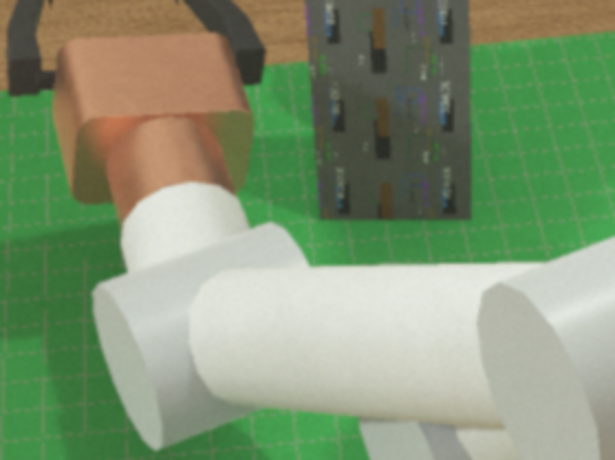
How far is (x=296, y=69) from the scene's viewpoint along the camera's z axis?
1282 millimetres

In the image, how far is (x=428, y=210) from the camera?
1162 mm

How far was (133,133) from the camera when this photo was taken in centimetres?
101.8

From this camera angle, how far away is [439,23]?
3.544 ft

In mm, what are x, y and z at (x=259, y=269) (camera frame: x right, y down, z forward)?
(-21, 17, 905)

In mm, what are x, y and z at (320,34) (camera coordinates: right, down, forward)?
(7, -101, 1090)

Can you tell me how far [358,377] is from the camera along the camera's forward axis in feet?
2.639

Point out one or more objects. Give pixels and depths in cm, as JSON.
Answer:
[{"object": "box", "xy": [391, 67], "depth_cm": 110.0}]

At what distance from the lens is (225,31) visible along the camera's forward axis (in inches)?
43.84

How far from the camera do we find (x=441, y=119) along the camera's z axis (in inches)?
44.13

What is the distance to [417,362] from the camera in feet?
2.516
